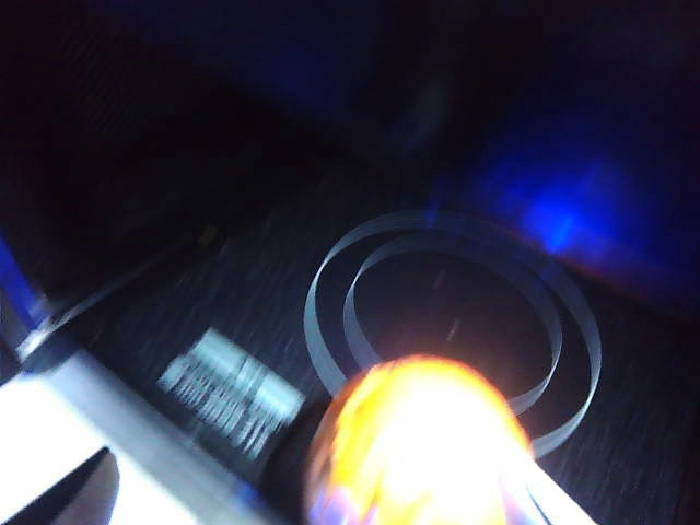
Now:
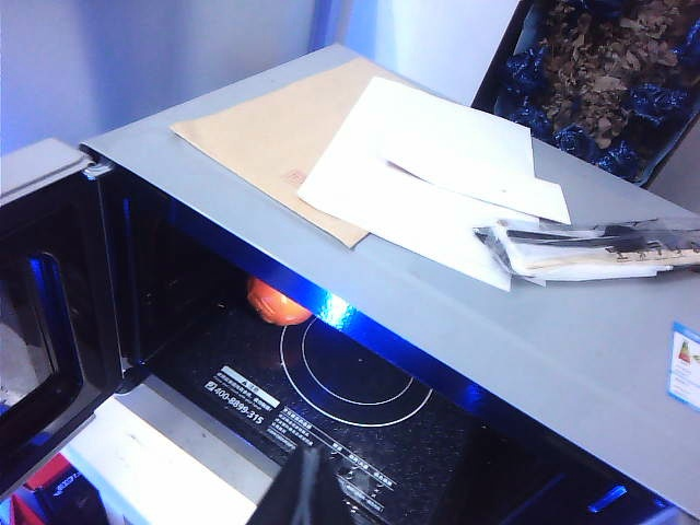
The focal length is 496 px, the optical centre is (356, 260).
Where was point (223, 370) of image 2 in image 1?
[202, 343]
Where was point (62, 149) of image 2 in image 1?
out of view
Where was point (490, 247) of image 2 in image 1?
out of view
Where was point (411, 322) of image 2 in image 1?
out of view
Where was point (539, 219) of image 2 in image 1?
out of view
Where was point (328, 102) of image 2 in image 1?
out of view
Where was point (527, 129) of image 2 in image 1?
out of view
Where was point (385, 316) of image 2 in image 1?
out of view
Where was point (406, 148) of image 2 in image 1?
out of view
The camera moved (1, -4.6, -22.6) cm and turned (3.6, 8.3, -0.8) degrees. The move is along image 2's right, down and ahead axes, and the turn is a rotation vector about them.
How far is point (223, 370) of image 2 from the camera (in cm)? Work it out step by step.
Match in image 1: (202, 343)
Lens distortion: small
Without the rotation = (202, 343) rotated by (-3.6, -8.3, 0.8) degrees = (115, 379)
Disparity in x = 115 - 223 = -108 px
Pixels from centre = 115 - 356 = -241 px
Depth = (focal length · move right - pixels from centre · move ahead) / disparity = (496 · 1 - (-241) · (-22.6)) / (-108) = (496 - 5446.6) / (-108) = -4950.6 / (-108) = 45.8 cm
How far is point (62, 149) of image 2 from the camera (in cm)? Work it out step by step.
Match in image 1: out of view, so can't triangulate
Depth ≈ 28.4 cm
